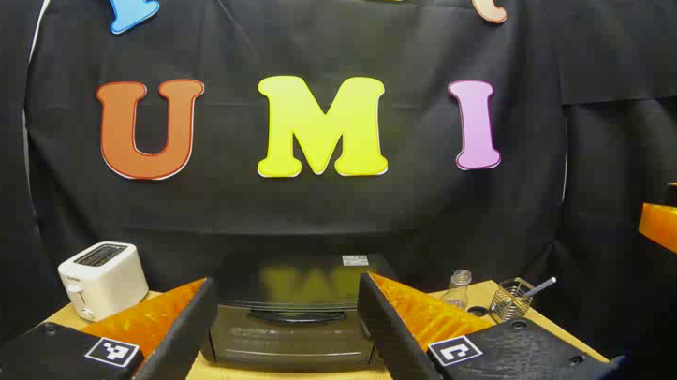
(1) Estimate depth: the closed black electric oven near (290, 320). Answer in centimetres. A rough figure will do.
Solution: Approximately 38 cm
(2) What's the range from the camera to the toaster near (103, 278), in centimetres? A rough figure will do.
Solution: Approximately 44 cm
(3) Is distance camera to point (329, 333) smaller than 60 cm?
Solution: Yep
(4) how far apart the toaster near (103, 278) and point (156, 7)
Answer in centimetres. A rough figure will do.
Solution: Approximately 84 cm
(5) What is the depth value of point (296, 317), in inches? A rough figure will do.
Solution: Approximately 15 in
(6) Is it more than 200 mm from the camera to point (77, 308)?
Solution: Yep
